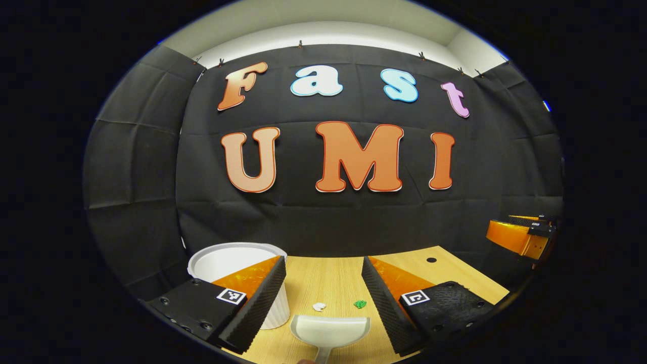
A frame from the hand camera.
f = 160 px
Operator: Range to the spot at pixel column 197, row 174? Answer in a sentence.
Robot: It's roughly 605 millimeters from the lens.
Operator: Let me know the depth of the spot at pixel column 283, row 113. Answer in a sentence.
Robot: Its depth is about 586 millimeters.
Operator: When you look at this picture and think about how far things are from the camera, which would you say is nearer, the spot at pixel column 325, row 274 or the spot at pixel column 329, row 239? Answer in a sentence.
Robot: The spot at pixel column 325, row 274 is closer to the camera.
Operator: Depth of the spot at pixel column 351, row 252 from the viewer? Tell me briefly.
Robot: Close to 641 millimeters.
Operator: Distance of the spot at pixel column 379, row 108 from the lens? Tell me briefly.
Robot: Roughly 575 millimeters from the viewpoint.
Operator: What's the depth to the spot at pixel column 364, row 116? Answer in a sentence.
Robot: That's 578 millimeters.
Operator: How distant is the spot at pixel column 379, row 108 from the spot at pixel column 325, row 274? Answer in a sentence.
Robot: That's roughly 784 millimeters.
